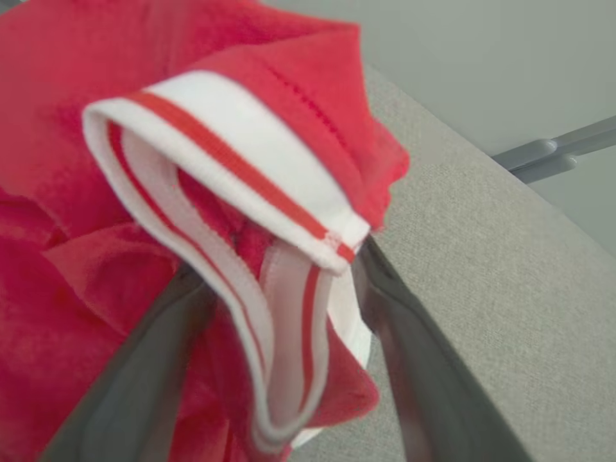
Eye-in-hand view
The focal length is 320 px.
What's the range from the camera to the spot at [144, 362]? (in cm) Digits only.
6.2
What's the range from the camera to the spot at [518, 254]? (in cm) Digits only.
27.4
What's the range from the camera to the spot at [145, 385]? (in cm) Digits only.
6.0
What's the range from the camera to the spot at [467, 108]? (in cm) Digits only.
54.7
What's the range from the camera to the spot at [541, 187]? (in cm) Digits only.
66.6
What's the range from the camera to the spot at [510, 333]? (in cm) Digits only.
24.9
